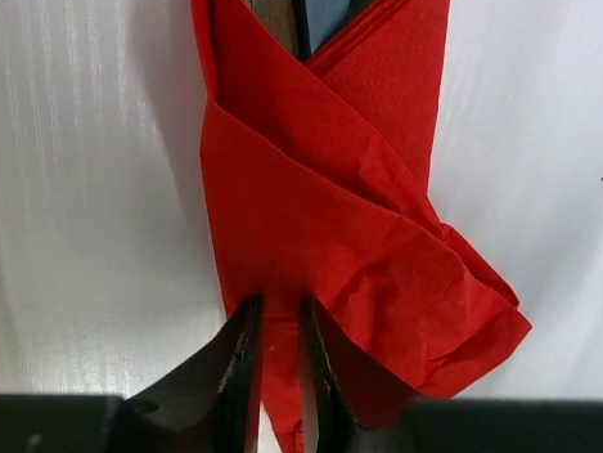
- Are my finger tips less than 2cm off from the napkin at pixel x=328, y=211?
(1) No
(2) Yes
- 1
